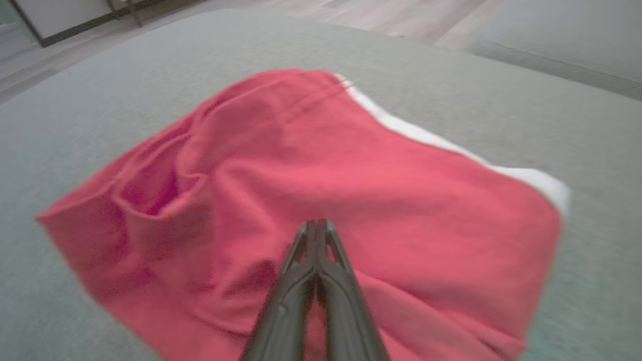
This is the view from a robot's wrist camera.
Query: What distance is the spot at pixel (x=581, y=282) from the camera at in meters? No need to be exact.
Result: 0.12
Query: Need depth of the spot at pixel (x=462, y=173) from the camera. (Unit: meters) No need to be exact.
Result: 0.12
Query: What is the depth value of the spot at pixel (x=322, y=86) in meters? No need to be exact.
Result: 0.16
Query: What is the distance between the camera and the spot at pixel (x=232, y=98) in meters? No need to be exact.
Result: 0.14
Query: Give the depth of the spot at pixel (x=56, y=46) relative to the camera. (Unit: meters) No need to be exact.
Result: 1.55
